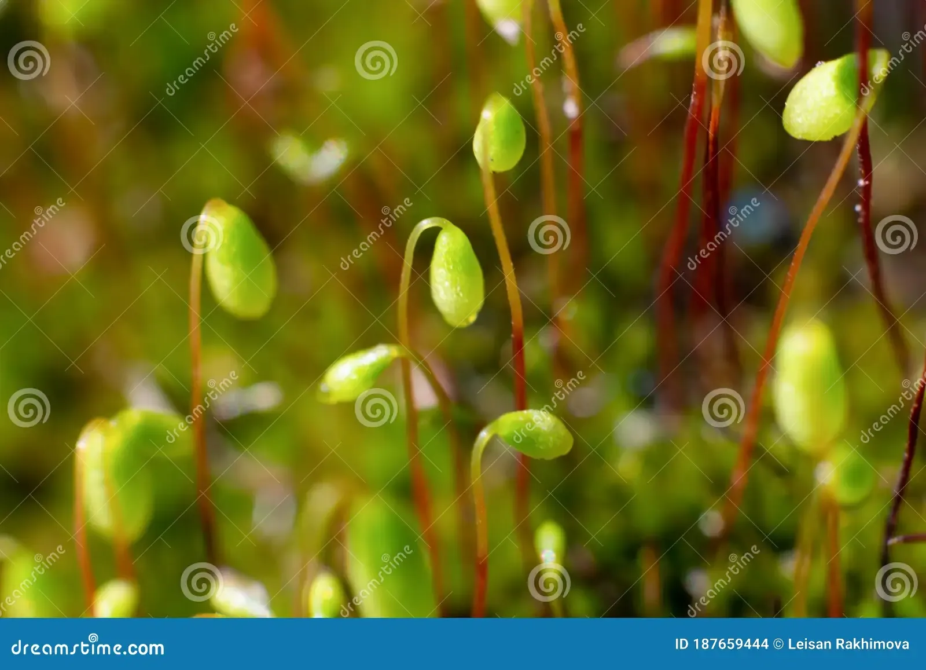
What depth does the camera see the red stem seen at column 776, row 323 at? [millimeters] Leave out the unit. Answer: 26
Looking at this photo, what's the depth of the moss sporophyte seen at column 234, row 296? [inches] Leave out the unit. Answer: 1.0
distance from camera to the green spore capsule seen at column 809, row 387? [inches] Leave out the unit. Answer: 1.0
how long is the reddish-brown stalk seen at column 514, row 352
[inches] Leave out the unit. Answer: 0.4
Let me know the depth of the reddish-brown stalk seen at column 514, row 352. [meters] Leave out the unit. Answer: 0.027
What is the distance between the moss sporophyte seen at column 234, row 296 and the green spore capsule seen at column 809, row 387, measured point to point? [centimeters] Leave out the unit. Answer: 1.3
